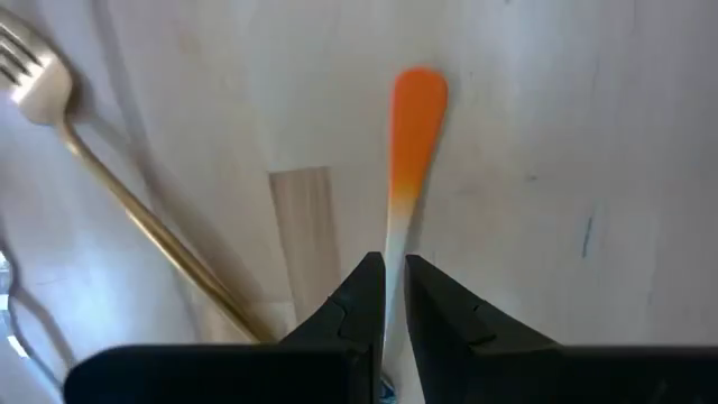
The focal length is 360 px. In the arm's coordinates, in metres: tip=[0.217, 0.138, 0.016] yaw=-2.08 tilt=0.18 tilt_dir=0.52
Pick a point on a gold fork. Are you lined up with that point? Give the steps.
Gold fork: pixel (38, 83)
Where the gripper would land: (400, 240)
Offset right in the picture ≈ -0.131 m
Offset up in the picture ≈ 0.058 m
Picture right, in the arm's axes = (cos(yaw), sin(yaw)) = (cos(-2.08), sin(-2.08)) = (-0.487, -0.873)
Picture up, in the arm's axes = (-sin(yaw), cos(yaw)) = (0.873, -0.487)
Move = offset right · picture right + offset up · picture up = -0.131 · (-0.487, -0.873) + 0.058 · (0.873, -0.487) = (0.114, 0.086) m
Goal = tip + move = (0.217, 0.138) + (0.114, 0.086) = (0.331, 0.224) m
Distance to move = √(0.114² + 0.086²) = 0.143 m
Lined up (within 0.02 m)? 0.143 ≥ 0.02, so no
